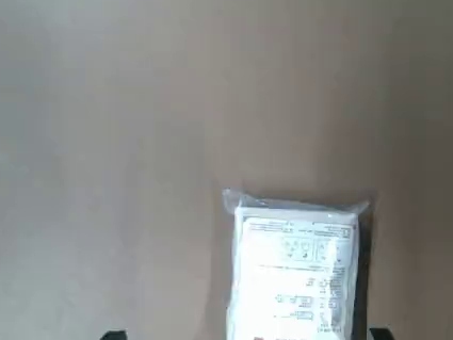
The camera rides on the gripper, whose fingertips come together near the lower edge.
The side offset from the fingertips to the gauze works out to 2 centimetres right.
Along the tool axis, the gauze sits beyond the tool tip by 10 centimetres.
